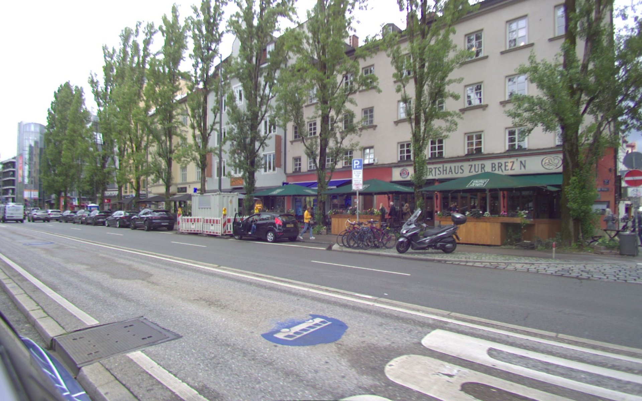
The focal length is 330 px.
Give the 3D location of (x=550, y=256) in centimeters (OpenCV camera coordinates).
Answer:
(756, 181, 1077)

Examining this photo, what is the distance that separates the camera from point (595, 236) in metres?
12.3

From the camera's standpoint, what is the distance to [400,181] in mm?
23807

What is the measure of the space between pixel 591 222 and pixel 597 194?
1.02m

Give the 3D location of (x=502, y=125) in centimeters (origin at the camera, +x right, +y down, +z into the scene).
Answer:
(1095, -419, 1956)

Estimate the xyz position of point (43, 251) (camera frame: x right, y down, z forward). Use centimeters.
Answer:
(-927, 172, 1135)

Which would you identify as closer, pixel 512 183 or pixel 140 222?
pixel 512 183

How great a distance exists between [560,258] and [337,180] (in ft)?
61.1

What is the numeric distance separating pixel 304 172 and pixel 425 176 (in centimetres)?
1522

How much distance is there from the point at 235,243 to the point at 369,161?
519 inches

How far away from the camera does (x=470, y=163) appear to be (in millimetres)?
20741

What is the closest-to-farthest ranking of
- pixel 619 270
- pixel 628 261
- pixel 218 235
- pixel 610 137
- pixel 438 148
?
pixel 619 270
pixel 628 261
pixel 610 137
pixel 218 235
pixel 438 148

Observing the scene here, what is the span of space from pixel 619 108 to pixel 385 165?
1394 cm

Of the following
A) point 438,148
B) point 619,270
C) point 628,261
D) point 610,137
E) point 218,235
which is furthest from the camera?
point 438,148

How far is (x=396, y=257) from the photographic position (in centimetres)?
1116

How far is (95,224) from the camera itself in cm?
3233

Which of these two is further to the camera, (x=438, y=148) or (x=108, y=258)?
(x=438, y=148)

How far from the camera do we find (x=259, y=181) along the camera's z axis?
112 ft

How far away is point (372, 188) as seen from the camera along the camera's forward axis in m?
17.9

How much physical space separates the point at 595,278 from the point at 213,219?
17.4 m

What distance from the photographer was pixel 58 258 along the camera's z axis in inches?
377

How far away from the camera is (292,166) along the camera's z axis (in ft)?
102
